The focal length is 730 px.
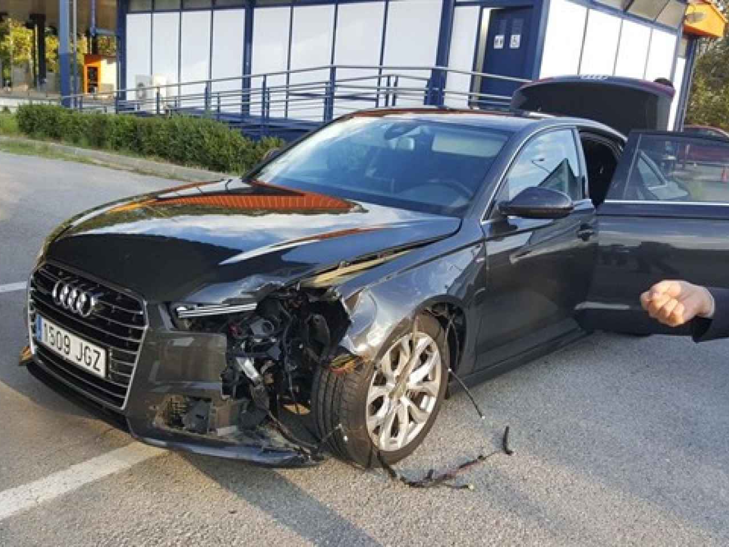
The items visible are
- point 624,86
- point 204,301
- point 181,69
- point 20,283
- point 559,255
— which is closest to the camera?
point 204,301

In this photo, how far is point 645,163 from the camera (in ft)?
16.0

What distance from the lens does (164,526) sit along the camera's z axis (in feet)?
8.98

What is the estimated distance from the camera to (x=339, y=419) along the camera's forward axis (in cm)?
298

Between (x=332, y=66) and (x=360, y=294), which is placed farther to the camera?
(x=332, y=66)

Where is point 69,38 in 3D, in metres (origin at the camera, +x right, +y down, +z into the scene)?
(-8.71, -6.93, 21.39)

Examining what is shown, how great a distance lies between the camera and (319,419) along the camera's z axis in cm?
300

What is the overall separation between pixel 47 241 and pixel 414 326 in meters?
1.83

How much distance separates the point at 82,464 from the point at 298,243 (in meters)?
1.33

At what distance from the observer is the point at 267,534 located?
2.73 metres

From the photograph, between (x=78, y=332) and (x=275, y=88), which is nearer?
(x=78, y=332)

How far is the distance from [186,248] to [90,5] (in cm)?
3031

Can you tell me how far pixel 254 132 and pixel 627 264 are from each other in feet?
46.1

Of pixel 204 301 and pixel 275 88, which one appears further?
pixel 275 88

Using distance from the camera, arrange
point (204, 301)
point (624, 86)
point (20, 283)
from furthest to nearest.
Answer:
point (624, 86)
point (20, 283)
point (204, 301)

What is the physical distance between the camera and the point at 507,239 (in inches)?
149

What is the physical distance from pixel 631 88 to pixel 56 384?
5.48 metres

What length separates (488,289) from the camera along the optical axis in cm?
367

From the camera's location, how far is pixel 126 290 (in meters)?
2.85

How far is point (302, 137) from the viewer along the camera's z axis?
503 centimetres

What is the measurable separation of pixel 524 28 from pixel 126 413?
14314 mm

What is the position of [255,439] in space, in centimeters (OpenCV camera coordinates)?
(-43, 66, 290)

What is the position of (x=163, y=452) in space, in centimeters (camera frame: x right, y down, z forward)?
(-91, 80, 327)
